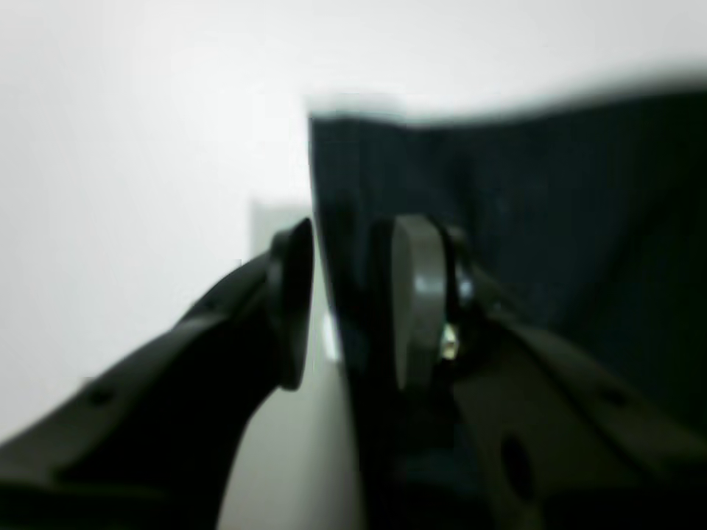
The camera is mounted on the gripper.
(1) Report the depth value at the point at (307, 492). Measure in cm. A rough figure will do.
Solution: around 15 cm
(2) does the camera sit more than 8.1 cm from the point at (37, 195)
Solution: yep
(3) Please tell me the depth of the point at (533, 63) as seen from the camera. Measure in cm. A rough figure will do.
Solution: around 14 cm
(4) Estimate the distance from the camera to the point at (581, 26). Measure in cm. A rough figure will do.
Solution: around 14 cm
